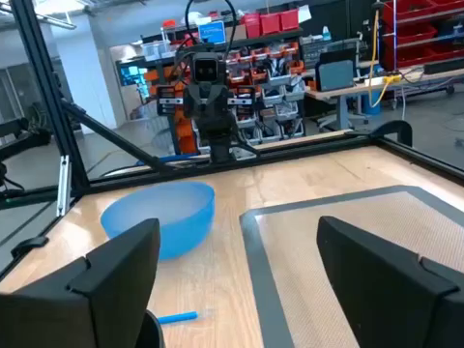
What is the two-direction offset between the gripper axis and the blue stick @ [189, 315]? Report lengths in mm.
left: 30 / down: 198
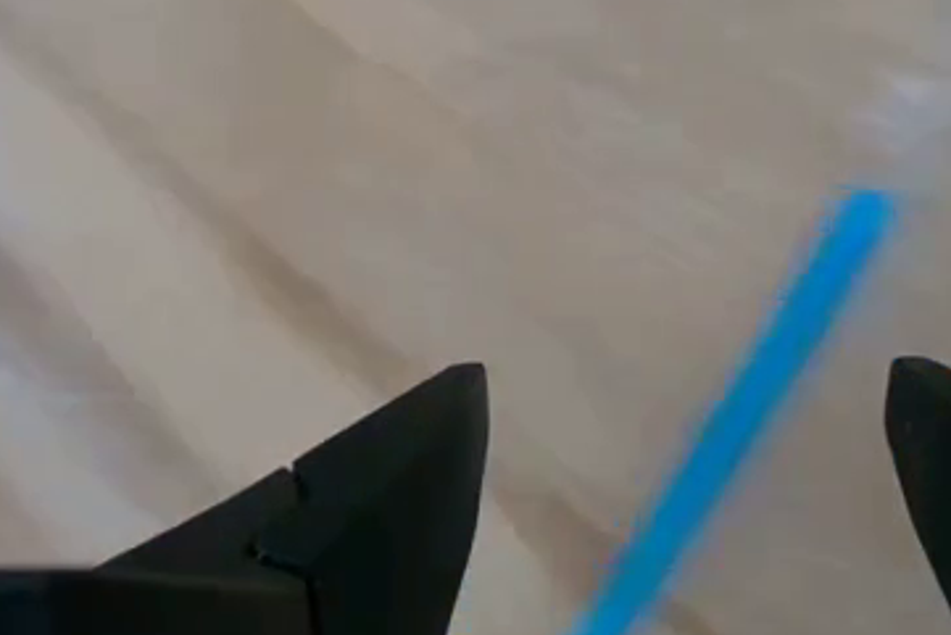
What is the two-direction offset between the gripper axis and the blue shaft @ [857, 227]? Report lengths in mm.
right: 31 / up: 9
